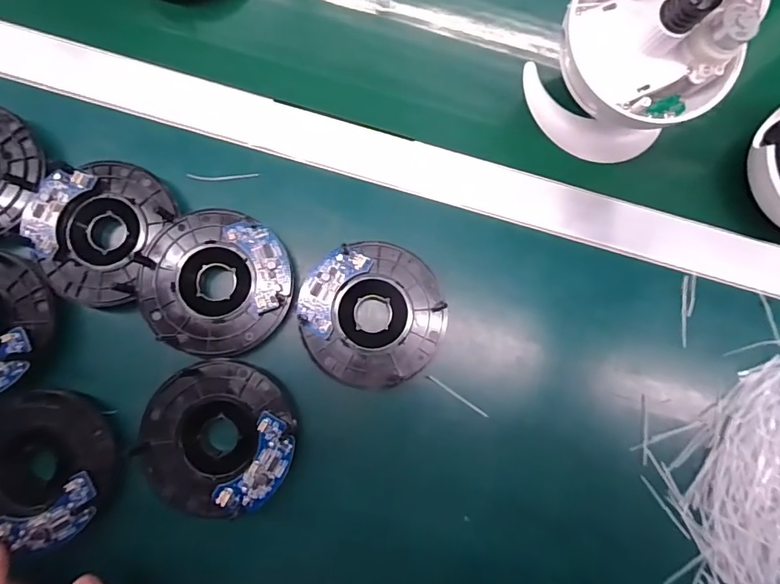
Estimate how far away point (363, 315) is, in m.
0.31
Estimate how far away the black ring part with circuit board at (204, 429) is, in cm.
31.0
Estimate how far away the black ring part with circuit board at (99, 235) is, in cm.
31.7
